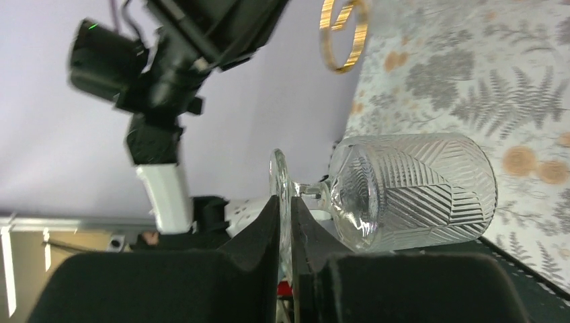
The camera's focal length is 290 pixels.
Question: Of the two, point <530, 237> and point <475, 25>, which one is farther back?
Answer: point <475, 25>

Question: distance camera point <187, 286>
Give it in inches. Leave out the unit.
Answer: 1.2

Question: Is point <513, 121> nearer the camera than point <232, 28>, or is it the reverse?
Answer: point <232, 28>

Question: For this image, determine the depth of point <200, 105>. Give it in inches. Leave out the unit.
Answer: 14.7

